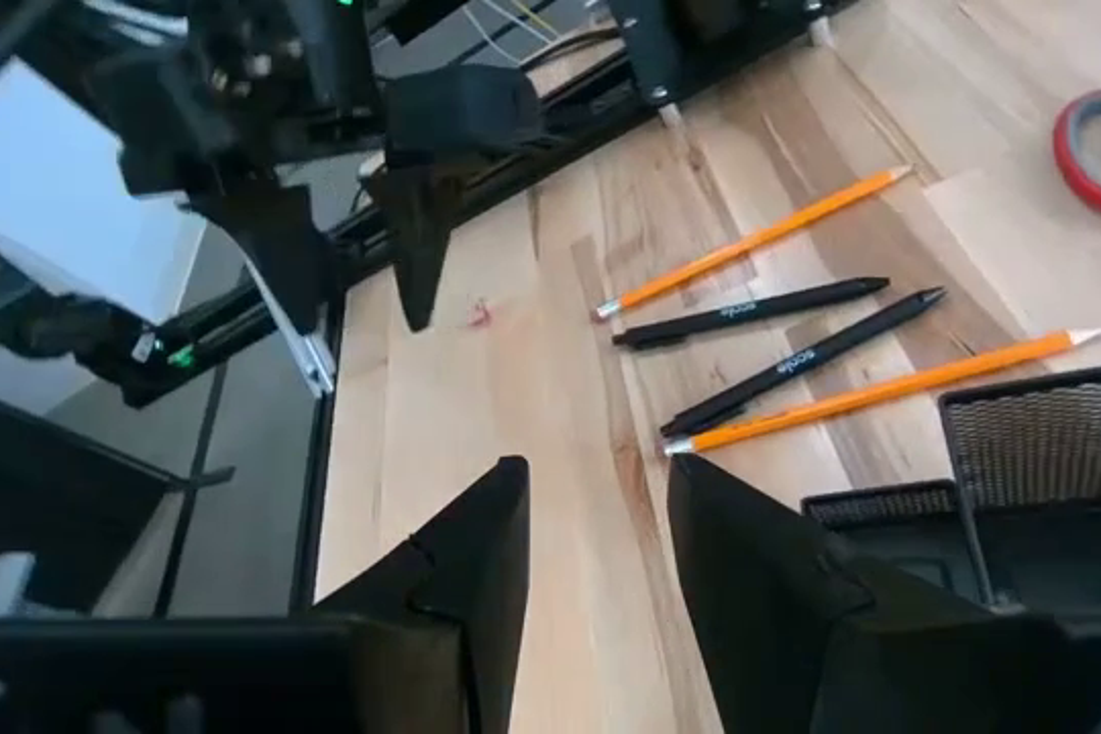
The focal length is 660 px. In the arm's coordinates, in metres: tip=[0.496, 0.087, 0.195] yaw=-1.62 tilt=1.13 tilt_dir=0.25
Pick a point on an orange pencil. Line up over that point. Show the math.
Orange pencil: pixel (1032, 349)
Spot straight below the gripper: (855, 711)
Gap right in the image: about 0.106 m
Gap up in the image: about 0.121 m
Image right, in the arm's axes = (cos(yaw), sin(yaw)) = (cos(-1.62), sin(-1.62)) = (-0.049, -0.999)
Image up, in the arm's axes = (-sin(yaw), cos(yaw)) = (0.999, -0.049)
Move = gap right * image right + gap up * image up = 0.106 * (-0.049, -0.999) + 0.121 * (0.999, -0.049) = (0.116, -0.112) m
New position = tip + move = (0.496, 0.087) + (0.116, -0.112) = (0.612, -0.025) m
Distance to move = sqrt(0.116^2 + (-0.112)^2) = 0.161 m
Lined up already (within 0.02 m)? 0.161 >= 0.02, so no
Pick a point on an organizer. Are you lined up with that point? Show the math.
Organizer: pixel (1046, 533)
Spot straight below the gripper: (855, 711)
Gap right in the image: about 0.081 m
Gap up in the image: about 0.049 m
Image right, in the arm's axes = (cos(yaw), sin(yaw)) = (cos(-1.62), sin(-1.62)) = (-0.049, -0.999)
Image up, in the arm's axes = (-sin(yaw), cos(yaw)) = (0.999, -0.049)
Move = gap right * image right + gap up * image up = 0.081 * (-0.049, -0.999) + 0.049 * (0.999, -0.049) = (0.045, -0.083) m
New position = tip + move = (0.496, 0.087) + (0.045, -0.083) = (0.541, 0.004) m
Distance to move = sqrt(0.045^2 + (-0.083)^2) = 0.094 m
Lined up (within 0.02 m)? 0.094 >= 0.02, so no
